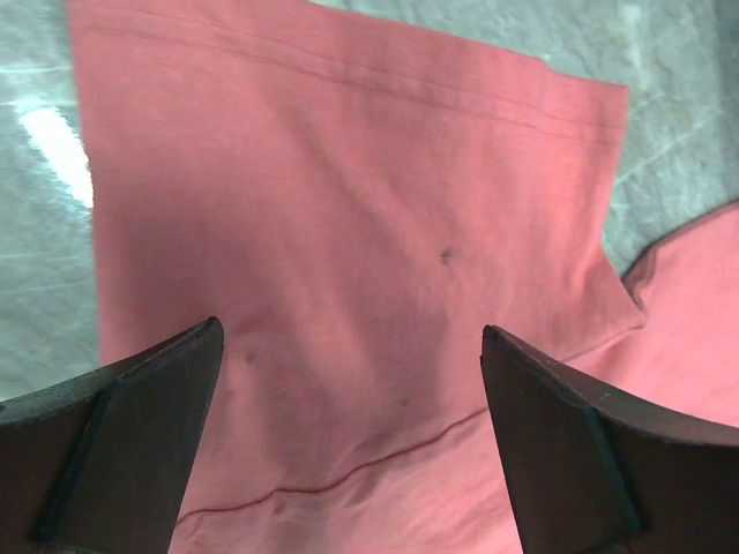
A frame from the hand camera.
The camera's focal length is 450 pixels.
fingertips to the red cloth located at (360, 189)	4.9 centimeters.
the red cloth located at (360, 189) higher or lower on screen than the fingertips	Higher.
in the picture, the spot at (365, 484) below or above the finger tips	Below.
